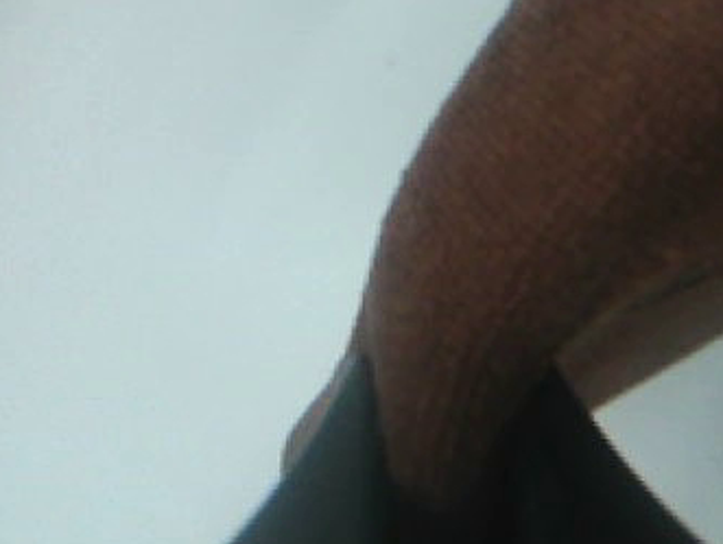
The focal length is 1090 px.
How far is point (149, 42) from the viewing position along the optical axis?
1.200 ft

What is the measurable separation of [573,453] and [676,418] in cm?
21.6

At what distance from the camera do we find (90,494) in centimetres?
36.1

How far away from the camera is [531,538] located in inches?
3.43

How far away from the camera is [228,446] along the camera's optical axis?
0.35 m

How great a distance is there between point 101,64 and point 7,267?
0.07 meters

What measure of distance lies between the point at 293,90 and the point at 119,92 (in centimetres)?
6.5

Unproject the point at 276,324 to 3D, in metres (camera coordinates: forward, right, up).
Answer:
(0.342, -0.026, -0.016)

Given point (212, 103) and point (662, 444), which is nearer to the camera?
point (662, 444)

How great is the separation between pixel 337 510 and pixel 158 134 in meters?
0.29

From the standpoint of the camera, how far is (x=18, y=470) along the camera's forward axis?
0.37 m

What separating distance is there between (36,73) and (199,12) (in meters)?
0.07

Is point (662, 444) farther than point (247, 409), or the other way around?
point (247, 409)

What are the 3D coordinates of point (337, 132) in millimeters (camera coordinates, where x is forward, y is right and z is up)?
(337, -8, 43)

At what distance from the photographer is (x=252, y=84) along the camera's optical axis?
1.147 ft

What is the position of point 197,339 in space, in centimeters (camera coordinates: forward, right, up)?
(35.2, -5.1, -2.1)

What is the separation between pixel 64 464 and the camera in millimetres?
365

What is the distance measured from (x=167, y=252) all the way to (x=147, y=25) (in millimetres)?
77

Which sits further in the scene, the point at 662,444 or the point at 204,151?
the point at 204,151

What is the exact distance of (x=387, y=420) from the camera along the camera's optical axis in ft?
0.33

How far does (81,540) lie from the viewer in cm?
36.1
